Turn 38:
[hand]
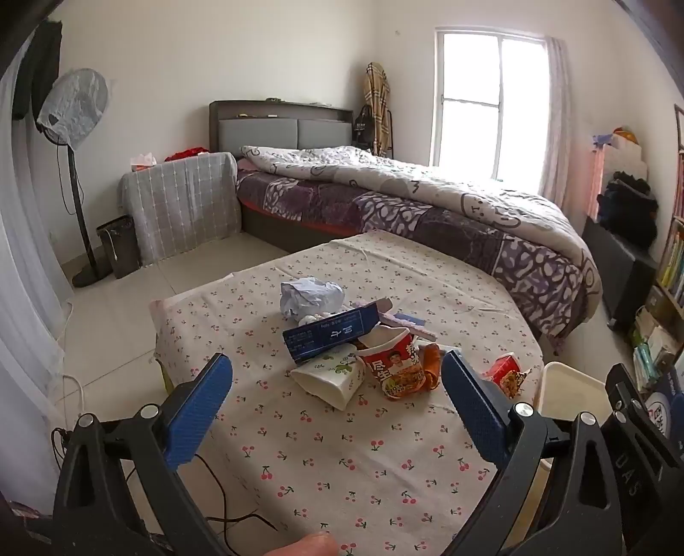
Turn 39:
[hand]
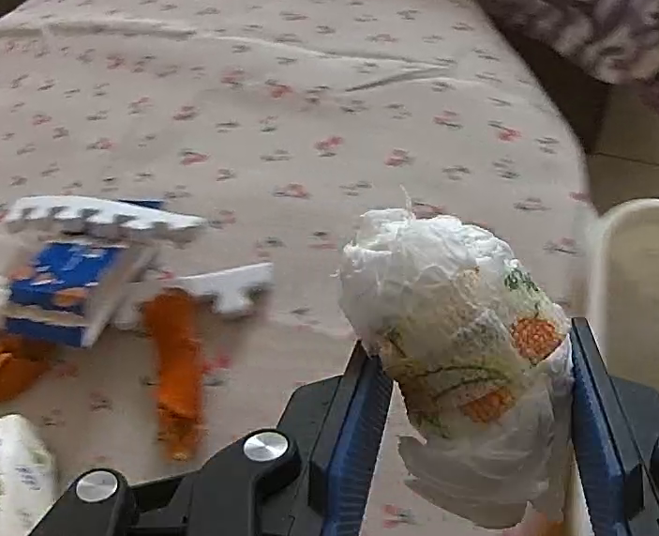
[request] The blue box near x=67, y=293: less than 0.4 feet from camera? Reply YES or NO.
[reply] NO
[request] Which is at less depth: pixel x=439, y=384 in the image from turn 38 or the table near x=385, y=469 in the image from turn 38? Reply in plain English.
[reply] In the comparison between pixel x=439, y=384 in the image from turn 38 and the table near x=385, y=469 in the image from turn 38, the closer to the camera is the table near x=385, y=469 in the image from turn 38.
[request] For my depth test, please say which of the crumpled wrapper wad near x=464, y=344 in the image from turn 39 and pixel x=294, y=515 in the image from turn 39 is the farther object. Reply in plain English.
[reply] Seen from the camera, of the crumpled wrapper wad near x=464, y=344 in the image from turn 39 and pixel x=294, y=515 in the image from turn 39 the further one is the crumpled wrapper wad near x=464, y=344 in the image from turn 39.
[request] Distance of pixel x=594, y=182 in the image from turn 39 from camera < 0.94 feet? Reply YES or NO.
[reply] NO
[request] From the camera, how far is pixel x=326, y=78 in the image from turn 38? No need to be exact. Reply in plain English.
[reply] Pixel x=326, y=78 in the image from turn 38 appears at a camera distance of 7 feet.
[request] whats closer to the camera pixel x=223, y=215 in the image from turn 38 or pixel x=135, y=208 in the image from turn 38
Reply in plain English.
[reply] Comparing pixel x=223, y=215 in the image from turn 38 with pixel x=135, y=208 in the image from turn 38, the nearer to the camera is pixel x=135, y=208 in the image from turn 38.
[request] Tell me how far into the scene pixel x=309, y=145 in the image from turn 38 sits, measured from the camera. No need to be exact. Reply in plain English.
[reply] Relative to the camera, pixel x=309, y=145 in the image from turn 38 sits at a depth of 7 feet.
